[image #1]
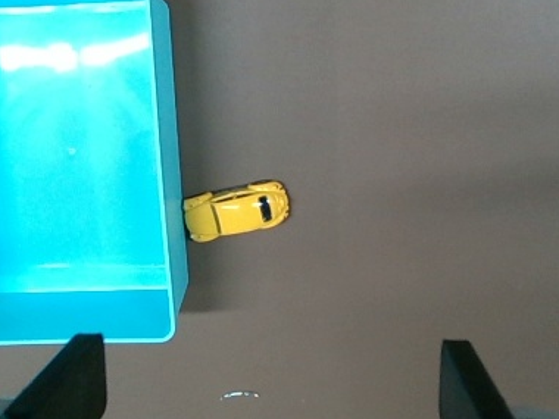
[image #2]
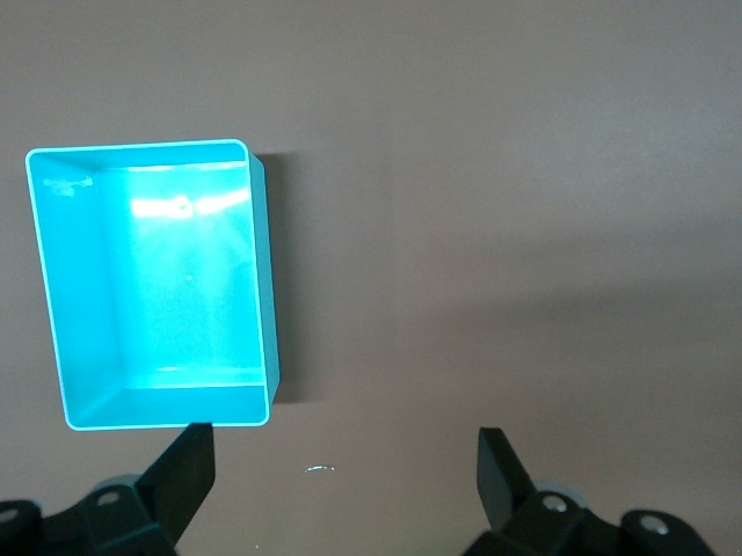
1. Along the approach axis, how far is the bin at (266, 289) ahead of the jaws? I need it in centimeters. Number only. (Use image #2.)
38.3
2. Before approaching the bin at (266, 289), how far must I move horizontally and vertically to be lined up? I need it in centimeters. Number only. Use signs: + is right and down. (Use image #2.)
(-12.2, -2.0)
